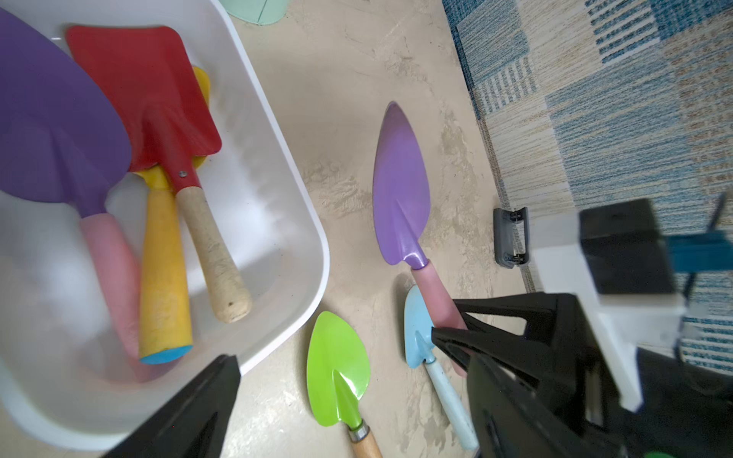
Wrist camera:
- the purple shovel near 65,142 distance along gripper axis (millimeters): 97
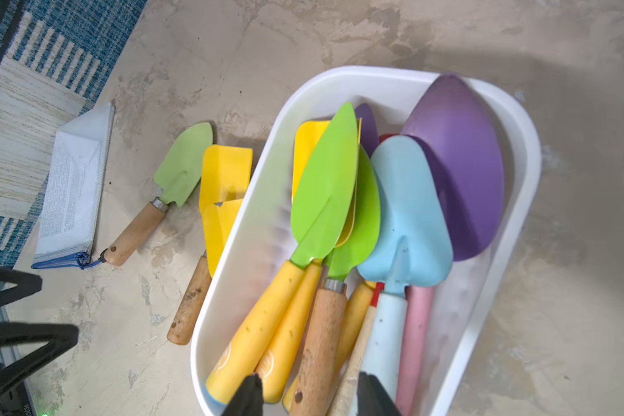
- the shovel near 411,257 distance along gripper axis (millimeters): 94
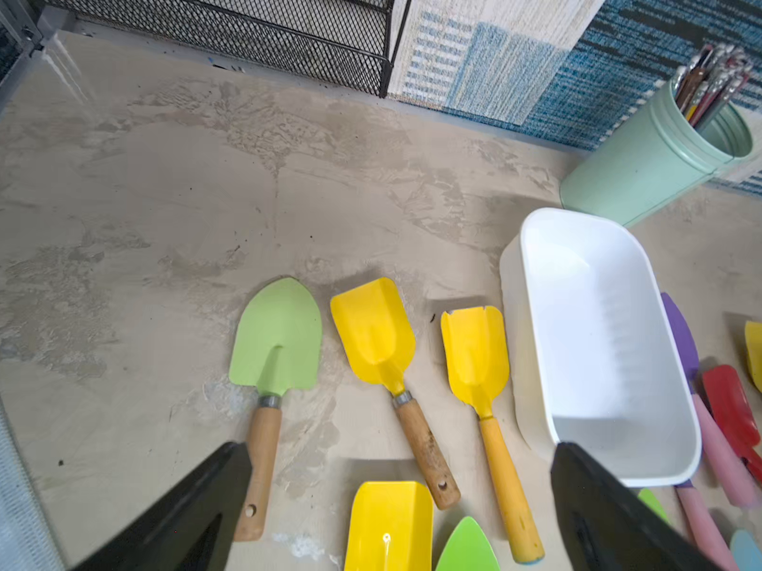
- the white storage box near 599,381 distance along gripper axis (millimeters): 210
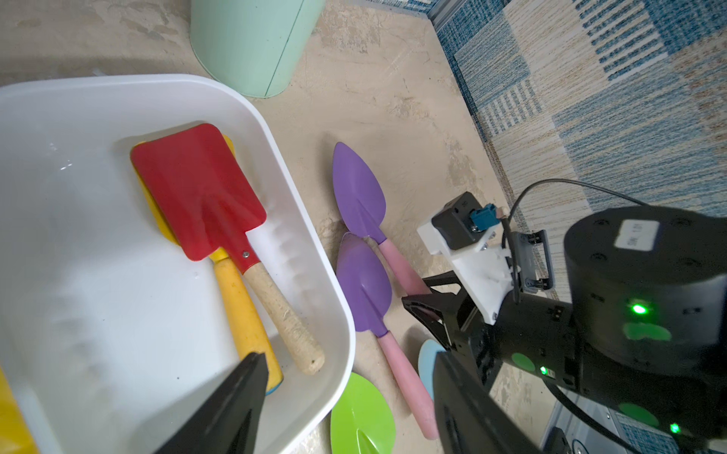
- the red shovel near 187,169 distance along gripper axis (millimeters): 134
